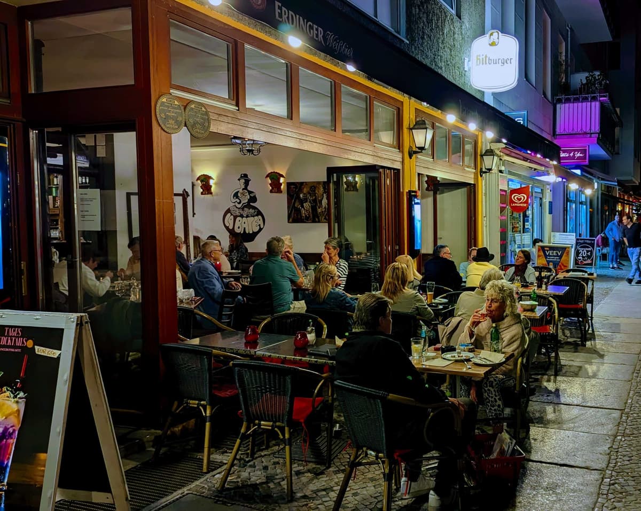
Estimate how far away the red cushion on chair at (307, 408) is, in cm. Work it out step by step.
Endpoints: (293, 399), (323, 399)
Actual size ≈ 21.5 cm
Size in the image = 323 - 293 = 30 px
Focal length ≈ 630 px
Distance = focal length * actual size / size in the image = 630 * 21.5 / 30 = 451.5 cm
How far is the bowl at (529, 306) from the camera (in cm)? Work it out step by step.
Endpoints: (520, 305), (537, 305)
Actual size ≈ 20.4 cm
Size in the image = 537 - 520 = 17 px
Distance = focal length * actual size / size in the image = 630 * 20.4 / 17 = 756.0 cm
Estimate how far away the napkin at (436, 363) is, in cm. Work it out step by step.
Endpoints: (424, 361), (450, 363)
Actual size ≈ 19.5 cm
Size in the image = sqrt((450 - 424)^2 + (363 - 361)^2) = 26 px
Distance = focal length * actual size / size in the image = 630 * 19.5 / 26 = 472.5 cm
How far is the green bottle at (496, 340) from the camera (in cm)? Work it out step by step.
Endpoints: (496, 324), (495, 352)
Actual size ≈ 22.1 cm
Size in the image = sqrt((496 - 495)^2 + (352 - 324)^2) = 28 px
Distance = focal length * actual size / size in the image = 630 * 22.1 / 28 = 497.2 cm
